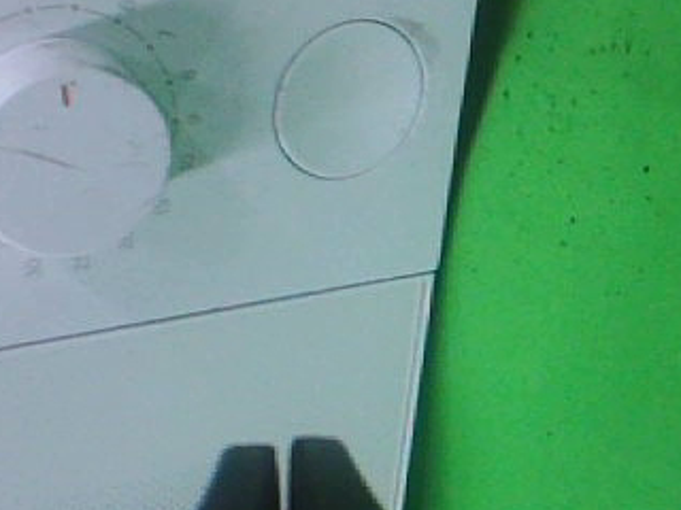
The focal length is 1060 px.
> What is the distance between the camera and the spot at (475, 107) in inches?
9.7 inches
> Please tell me the depth of the spot at (7, 428) as seen from the camera. Measure in inches.
8.7 inches
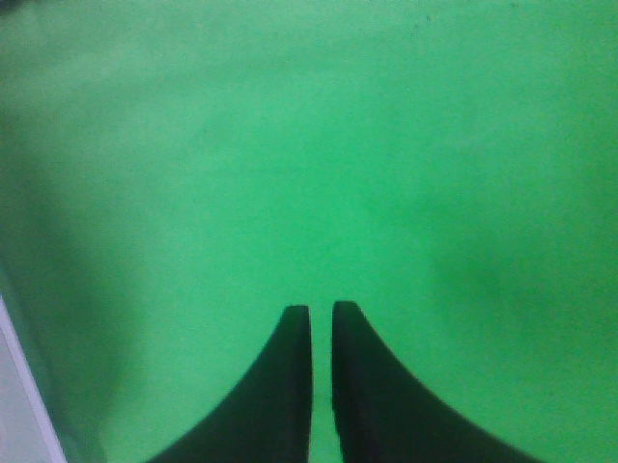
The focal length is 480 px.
> What is the distance between the camera and the spot at (97, 141) in inches?
10.6 inches
> Please tell me the depth of the spot at (241, 158) as seen from the camera. Measure in inches.
9.0 inches
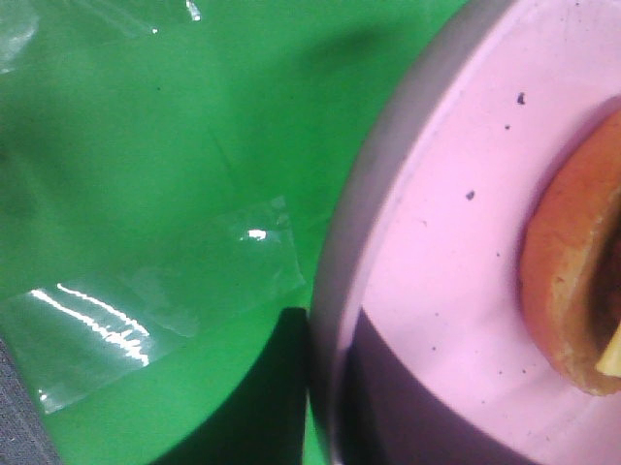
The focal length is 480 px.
> What is the distance between the camera and the spot at (190, 111) in inches?
7.7 inches
> Please tell me the depth of the spot at (252, 192) as seen from the camera. Measure in inches.
9.0 inches
